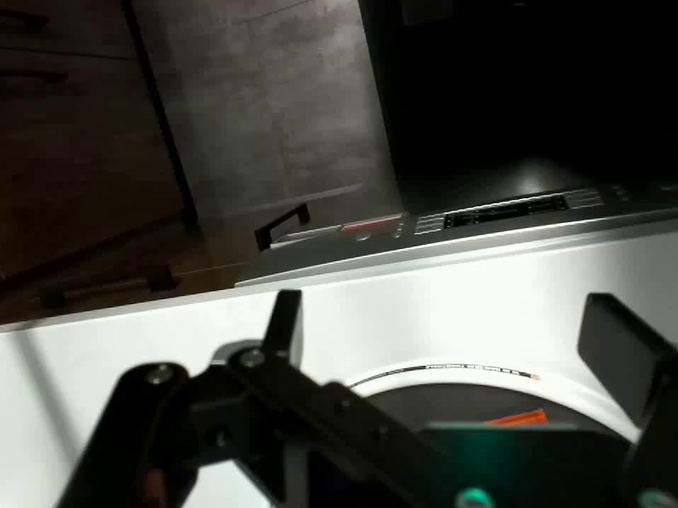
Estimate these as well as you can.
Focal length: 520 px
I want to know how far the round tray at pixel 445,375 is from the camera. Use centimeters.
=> I'd estimate 46.7 cm.
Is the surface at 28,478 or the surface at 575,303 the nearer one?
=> Closer: the surface at 575,303
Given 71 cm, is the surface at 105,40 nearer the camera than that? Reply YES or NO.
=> NO
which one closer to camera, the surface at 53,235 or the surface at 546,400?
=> It's the surface at 546,400.
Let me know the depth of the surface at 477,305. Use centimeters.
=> I'd estimate 45.7 cm.
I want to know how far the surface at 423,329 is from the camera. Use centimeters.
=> Maybe 47.6 cm.
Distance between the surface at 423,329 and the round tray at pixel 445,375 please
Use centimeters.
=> About 4.5 cm.
